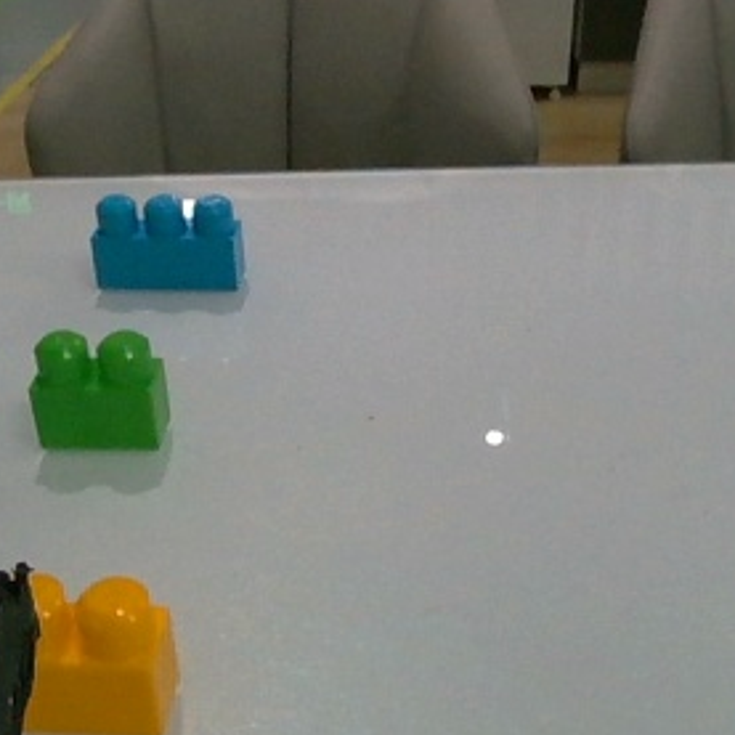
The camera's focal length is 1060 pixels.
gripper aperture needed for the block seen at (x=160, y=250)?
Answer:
2.3 inches
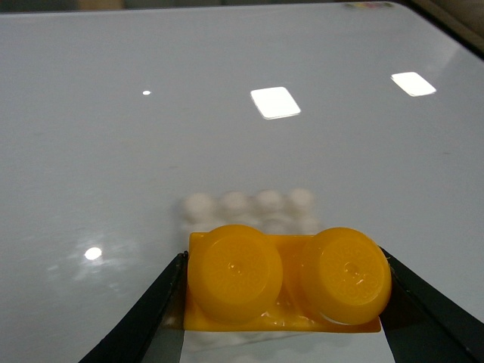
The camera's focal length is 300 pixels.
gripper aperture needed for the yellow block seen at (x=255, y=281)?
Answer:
1.1 inches
